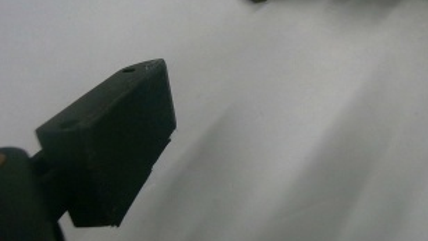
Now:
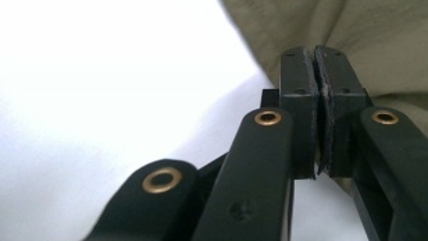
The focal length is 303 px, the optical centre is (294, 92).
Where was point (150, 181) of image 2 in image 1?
on the gripper
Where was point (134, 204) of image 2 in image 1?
on the gripper
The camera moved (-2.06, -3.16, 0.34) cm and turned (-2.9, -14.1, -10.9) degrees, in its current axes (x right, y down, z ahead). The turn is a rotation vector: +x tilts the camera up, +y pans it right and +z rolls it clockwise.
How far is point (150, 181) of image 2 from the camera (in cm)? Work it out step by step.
Same point in image 1: it moves with the camera, so can't triangulate
Depth ≈ 6.2 cm
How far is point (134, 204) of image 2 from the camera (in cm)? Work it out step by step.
Same point in image 1: it moves with the camera, so can't triangulate
Depth ≈ 5.6 cm
